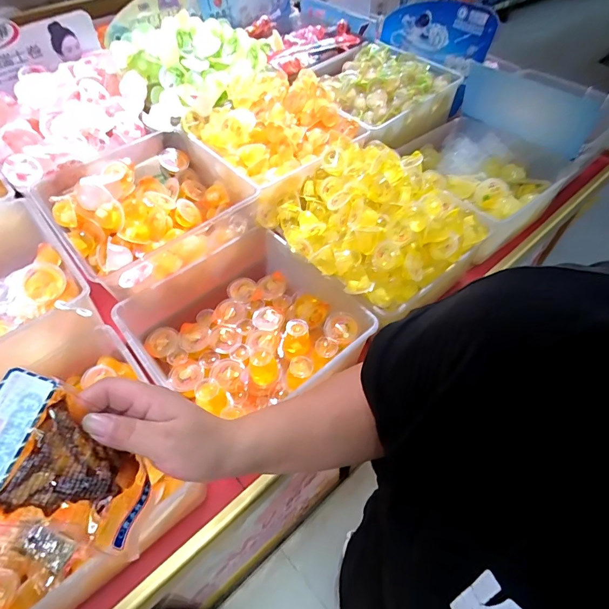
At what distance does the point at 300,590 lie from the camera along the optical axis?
1102mm

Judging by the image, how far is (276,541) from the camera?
1.140 m

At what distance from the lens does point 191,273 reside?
0.686 metres

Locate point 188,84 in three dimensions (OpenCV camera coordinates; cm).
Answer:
(-25.6, -48.6, 88.2)

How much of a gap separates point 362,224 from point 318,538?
3.114 ft

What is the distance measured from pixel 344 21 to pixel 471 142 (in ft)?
1.599

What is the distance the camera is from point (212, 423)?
28.3 cm

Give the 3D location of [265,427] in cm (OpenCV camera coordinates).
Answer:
(-3.1, 9.7, 31.6)

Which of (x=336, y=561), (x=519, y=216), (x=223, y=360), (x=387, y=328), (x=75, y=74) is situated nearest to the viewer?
(x=387, y=328)

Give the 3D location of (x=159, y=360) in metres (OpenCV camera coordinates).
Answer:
(-0.244, 0.095, 0.672)

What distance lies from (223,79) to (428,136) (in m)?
0.479

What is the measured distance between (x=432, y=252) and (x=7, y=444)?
1.907 feet

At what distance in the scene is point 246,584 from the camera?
43.22 inches

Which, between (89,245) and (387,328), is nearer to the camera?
(387,328)

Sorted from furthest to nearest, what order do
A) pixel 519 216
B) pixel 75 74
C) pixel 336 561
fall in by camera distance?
pixel 336 561 → pixel 75 74 → pixel 519 216

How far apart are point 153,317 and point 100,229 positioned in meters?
0.180

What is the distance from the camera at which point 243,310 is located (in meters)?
0.727

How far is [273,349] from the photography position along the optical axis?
2.209 feet

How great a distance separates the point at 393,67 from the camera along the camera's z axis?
938 mm

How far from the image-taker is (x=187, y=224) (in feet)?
2.498

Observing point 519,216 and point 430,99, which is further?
point 430,99

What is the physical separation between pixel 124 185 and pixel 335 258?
0.427 m
